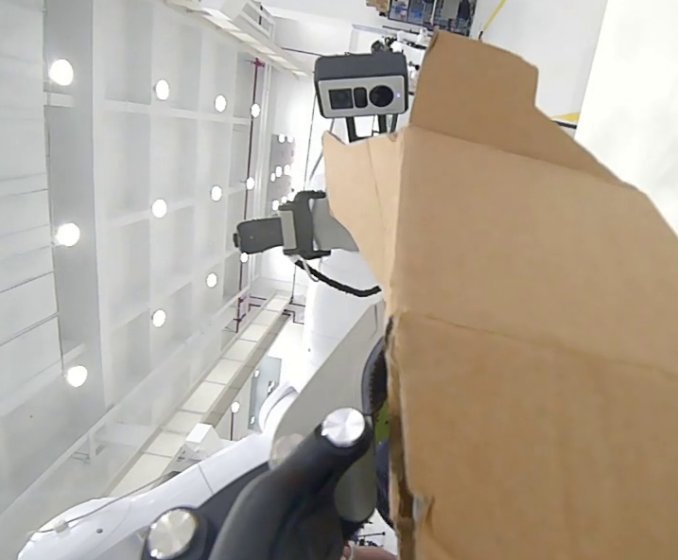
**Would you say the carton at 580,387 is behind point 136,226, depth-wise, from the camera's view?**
no

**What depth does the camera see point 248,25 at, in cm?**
I'd estimate 587.0 centimetres.

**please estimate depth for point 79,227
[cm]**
The camera is 516.3 centimetres from point 79,227.

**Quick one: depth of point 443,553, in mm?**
About 54 millimetres.

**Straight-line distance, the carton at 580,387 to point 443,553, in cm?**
Straight line: 3.5 centimetres.

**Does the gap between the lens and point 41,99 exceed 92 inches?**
yes

